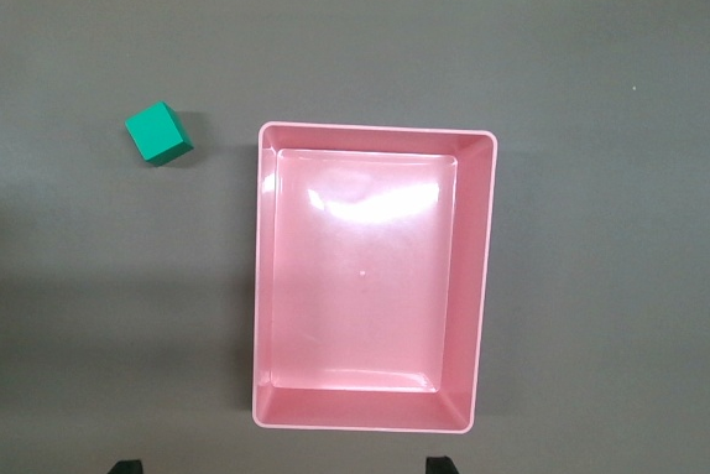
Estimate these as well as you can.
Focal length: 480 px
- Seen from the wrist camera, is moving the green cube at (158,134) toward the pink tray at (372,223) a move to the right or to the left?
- Right.
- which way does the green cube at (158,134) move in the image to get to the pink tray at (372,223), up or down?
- Down.
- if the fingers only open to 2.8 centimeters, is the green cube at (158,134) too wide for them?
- Yes.
